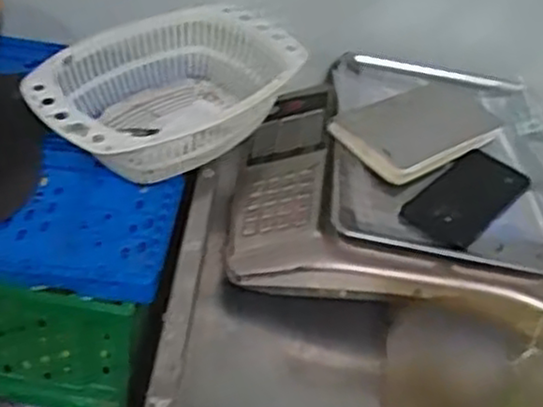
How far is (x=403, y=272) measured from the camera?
0.73 m

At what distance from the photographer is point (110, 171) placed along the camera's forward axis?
2.656ft

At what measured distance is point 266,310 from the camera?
777mm

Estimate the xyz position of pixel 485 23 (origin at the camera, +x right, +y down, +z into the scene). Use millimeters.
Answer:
(275, -232, 999)

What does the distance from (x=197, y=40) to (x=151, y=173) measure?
0.713 ft

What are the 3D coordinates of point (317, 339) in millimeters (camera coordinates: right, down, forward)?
(47, 141, 774)

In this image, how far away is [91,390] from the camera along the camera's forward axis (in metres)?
0.82

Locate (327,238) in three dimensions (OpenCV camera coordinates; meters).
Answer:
(0.054, 0.034, 0.737)

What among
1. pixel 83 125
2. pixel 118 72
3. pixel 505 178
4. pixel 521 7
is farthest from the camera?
pixel 521 7

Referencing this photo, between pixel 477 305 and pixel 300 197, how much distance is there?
0.674 feet

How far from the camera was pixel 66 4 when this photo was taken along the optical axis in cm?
130.1

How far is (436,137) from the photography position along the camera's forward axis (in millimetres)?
826

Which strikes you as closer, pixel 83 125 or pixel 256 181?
pixel 83 125

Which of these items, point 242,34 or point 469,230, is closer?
point 469,230

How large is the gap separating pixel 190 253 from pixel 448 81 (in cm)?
37.6

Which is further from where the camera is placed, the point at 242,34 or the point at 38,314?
the point at 242,34

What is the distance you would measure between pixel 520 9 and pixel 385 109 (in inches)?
10.49

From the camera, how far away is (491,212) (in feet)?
2.50

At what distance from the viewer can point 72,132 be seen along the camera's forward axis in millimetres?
718

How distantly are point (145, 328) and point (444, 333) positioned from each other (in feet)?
0.97

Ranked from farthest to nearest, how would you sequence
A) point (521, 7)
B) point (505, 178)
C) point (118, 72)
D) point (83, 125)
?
point (521, 7) > point (118, 72) > point (505, 178) > point (83, 125)

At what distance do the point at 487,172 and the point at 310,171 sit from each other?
18.4 cm

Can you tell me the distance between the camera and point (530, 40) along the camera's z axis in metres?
0.98
